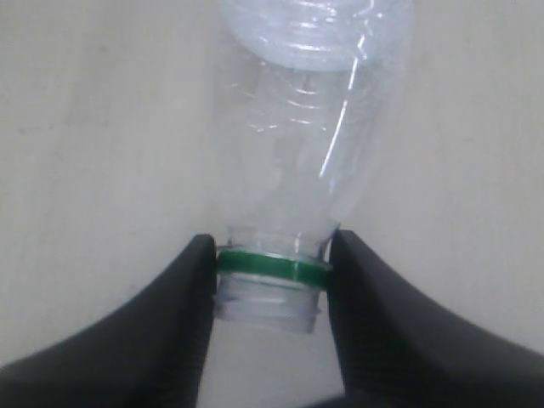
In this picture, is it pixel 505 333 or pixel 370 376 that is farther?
pixel 505 333

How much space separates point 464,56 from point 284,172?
95mm

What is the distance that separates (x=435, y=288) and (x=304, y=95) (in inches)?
3.51

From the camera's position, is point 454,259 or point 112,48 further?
point 112,48

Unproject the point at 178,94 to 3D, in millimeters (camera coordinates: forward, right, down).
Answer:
(184, -40, -40)

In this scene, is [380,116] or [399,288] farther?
[380,116]

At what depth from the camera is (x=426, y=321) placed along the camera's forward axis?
7.5 centimetres

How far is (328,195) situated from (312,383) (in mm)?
67

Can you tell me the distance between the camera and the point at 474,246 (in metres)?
0.158

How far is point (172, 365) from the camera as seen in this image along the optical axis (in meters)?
0.074

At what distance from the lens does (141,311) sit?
0.263 feet

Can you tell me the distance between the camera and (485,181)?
165 mm

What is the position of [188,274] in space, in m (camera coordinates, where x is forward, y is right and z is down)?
(0.097, -0.019, 0.021)

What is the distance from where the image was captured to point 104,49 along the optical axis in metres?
0.193

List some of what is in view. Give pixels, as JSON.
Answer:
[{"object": "green ring", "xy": [272, 265]}]

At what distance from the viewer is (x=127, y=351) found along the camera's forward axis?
0.066 meters

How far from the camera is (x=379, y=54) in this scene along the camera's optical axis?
0.583ft

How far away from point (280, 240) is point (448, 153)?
91 mm
